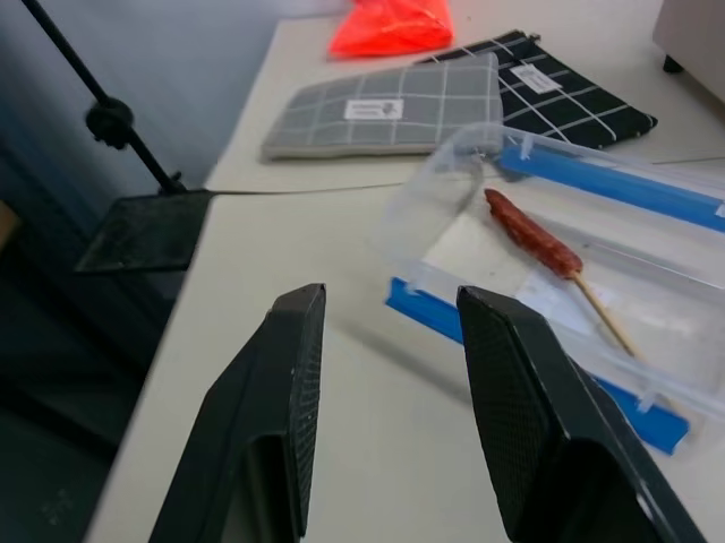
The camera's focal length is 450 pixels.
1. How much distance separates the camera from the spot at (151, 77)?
0.793 m
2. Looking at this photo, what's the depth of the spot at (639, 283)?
0.271 m
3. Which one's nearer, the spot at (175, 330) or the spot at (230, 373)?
The spot at (230, 373)
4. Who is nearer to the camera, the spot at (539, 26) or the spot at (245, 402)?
The spot at (245, 402)
